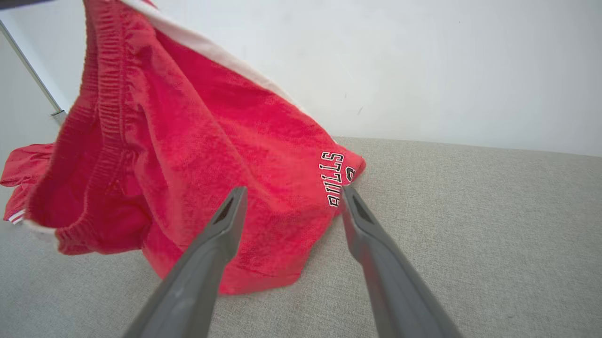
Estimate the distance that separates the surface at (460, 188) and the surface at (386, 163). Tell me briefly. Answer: approx 94mm
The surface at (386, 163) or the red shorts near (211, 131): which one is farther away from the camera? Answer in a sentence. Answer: My answer is the surface at (386, 163).
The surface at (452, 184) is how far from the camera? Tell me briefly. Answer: Around 280mm.
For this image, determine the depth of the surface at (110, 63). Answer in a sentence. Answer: I'd say 129mm.
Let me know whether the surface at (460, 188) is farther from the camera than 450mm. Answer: No.
